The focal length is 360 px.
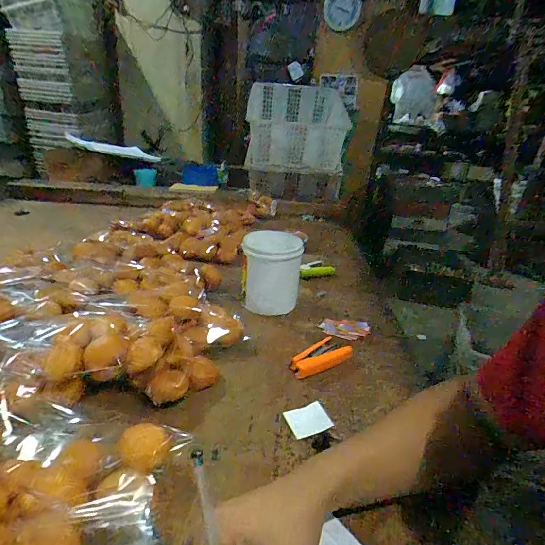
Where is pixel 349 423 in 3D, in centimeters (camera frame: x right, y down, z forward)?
(9.4, 18.6, 43.6)

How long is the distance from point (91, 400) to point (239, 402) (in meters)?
0.171

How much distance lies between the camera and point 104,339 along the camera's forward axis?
43.3 cm

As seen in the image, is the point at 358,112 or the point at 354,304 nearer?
the point at 354,304

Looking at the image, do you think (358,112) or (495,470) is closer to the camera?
(495,470)

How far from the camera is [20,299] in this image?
1.935 feet

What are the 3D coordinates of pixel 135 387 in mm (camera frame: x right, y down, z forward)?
(-166, 139, 429)

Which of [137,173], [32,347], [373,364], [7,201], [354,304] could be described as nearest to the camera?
[32,347]

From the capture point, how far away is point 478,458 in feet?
1.144

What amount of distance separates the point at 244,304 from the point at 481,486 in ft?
1.447

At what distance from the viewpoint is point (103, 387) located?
41.6 centimetres

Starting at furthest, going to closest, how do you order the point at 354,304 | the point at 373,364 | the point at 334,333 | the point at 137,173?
the point at 137,173 > the point at 354,304 > the point at 334,333 > the point at 373,364

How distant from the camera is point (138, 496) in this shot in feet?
1.039

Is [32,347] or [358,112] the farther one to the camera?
[358,112]

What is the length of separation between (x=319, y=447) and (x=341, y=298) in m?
0.371

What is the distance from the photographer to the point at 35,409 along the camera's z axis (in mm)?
385

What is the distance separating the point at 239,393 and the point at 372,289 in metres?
0.421

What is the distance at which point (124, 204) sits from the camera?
1.323 m

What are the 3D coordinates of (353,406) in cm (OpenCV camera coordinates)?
(10.6, 17.5, 46.4)

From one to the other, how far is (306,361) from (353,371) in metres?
0.079

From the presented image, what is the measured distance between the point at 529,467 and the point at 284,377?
0.282 m

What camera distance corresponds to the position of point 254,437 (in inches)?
15.97

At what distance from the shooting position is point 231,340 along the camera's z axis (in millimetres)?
551
